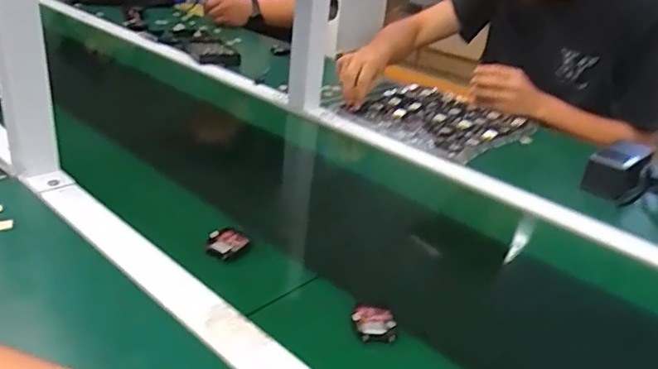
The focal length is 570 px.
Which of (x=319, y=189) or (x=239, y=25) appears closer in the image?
(x=319, y=189)

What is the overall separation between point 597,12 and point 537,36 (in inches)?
4.67

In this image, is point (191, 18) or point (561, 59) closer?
point (561, 59)

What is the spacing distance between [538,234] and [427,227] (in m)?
0.408

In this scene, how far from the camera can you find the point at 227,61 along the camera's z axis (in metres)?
1.185

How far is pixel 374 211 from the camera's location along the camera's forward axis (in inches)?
43.94

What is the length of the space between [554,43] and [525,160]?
42.2 cm

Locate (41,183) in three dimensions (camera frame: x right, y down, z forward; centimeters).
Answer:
(-32.8, -0.1, 64.8)

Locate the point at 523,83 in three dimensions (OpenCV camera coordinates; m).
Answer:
(0.379, -0.196, 1.105)

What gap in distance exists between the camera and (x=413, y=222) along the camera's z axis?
1145 mm

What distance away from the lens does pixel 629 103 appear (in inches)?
44.66

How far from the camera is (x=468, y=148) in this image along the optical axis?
2.830ft

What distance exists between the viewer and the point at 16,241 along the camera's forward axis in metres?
0.567

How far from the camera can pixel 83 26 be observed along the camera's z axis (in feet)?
5.004

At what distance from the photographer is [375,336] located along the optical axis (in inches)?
18.59

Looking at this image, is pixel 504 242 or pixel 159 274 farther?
pixel 504 242

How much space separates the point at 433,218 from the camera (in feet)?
3.745

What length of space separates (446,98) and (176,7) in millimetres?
1000

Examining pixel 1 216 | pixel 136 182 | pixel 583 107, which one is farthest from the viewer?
pixel 583 107

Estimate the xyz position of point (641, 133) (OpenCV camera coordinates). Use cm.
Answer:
(63.2, -10.3, 114.8)

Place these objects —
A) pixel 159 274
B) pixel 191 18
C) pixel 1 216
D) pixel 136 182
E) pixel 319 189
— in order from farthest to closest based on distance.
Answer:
pixel 191 18 → pixel 319 189 → pixel 136 182 → pixel 1 216 → pixel 159 274

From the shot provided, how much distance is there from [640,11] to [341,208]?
0.677m

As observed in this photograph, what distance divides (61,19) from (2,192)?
106.7 cm
